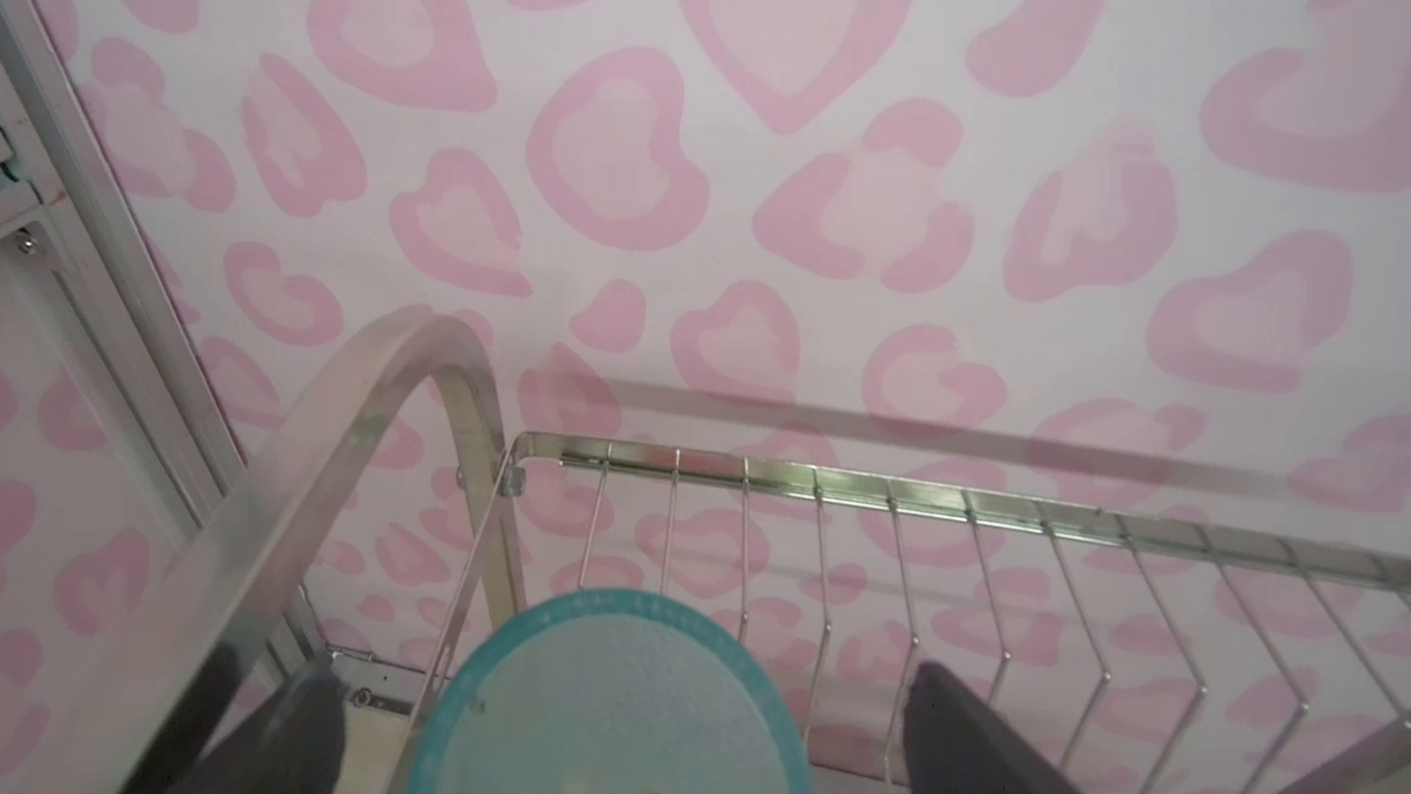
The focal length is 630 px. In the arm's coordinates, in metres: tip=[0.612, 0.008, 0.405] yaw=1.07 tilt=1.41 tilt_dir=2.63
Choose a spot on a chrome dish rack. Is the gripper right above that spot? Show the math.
Chrome dish rack: at (1368, 768)
Going straight down, the gripper lands at: (608, 718)
Gap right in the image ≈ 0.265 m
Gap up in the image ≈ 0.046 m (as if seen from straight overhead; perspective puts the point's pixel below the landing spot)
Image right, in the arm's axes = (cos(yaw), sin(yaw)) = (cos(1.07), sin(1.07)) = (0.480, 0.877)
Image up, in the arm's axes = (-sin(yaw), cos(yaw)) = (-0.877, 0.480)
Move = gap right × image right + gap up × image up = 0.265 × (0.480, 0.877) + 0.046 × (-0.877, 0.480) = (0.087, 0.254) m
Target = tip + move = (0.612, 0.008) + (0.087, 0.254) = (0.699, 0.262) m
Length of the move = √(0.087² + 0.254²) = 0.268 m
Lined up (within 0.02 m)? 0.268 ≥ 0.02, so no
